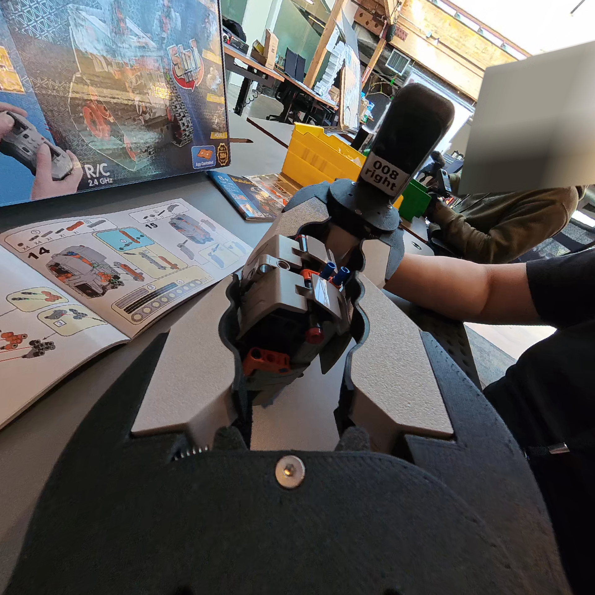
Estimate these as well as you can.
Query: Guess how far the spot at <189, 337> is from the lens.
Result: Looks like 89 mm.
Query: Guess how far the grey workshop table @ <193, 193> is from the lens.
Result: Looks like 349 mm.
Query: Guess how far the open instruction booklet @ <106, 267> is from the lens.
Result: Looks like 198 mm.
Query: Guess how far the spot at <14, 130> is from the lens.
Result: Looks like 172 mm.
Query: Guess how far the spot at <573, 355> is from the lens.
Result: Looks like 276 mm.
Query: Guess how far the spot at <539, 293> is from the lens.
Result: Looks like 338 mm.
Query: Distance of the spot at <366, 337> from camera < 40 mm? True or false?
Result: false
